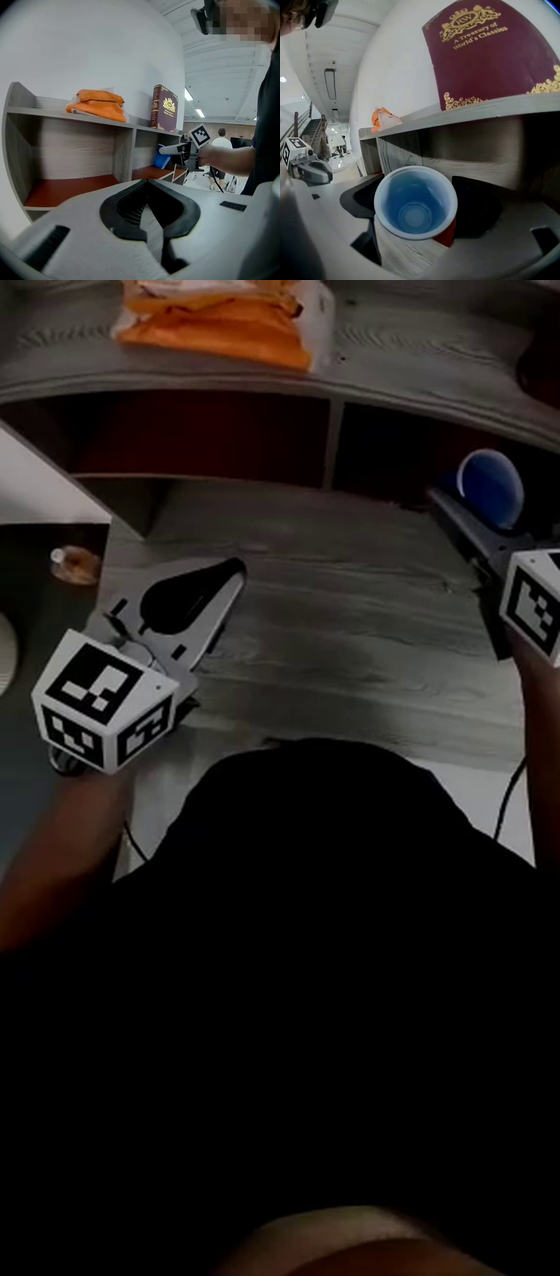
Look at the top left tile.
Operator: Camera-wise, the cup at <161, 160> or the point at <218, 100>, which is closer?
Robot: cup at <161, 160>
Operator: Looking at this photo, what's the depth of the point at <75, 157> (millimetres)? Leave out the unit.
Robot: 245
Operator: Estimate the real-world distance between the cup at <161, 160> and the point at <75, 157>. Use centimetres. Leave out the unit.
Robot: 30.2
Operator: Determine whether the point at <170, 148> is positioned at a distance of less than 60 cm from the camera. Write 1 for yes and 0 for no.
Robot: 1
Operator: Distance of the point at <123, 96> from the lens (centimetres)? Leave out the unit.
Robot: 33.0
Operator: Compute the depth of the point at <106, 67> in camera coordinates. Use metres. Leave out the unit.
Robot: 0.259
